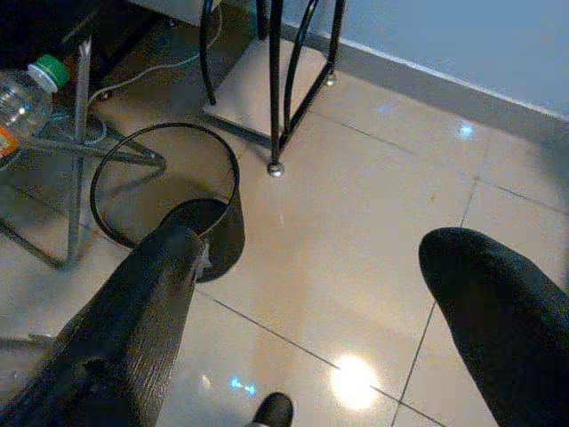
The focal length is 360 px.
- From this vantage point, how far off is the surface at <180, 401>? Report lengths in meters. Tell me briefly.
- That's 0.682 m.
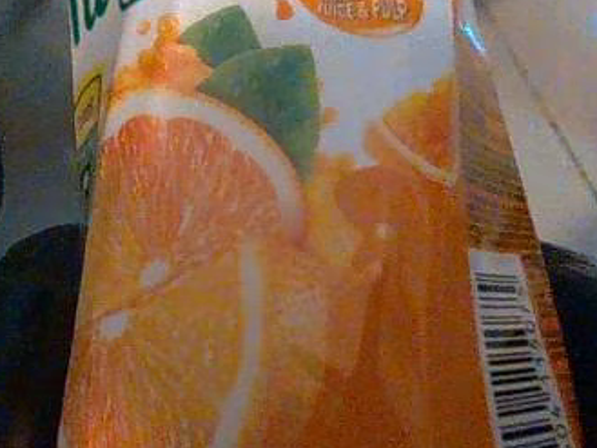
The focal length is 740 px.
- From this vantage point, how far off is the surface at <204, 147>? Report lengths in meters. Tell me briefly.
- That's 0.066 m.
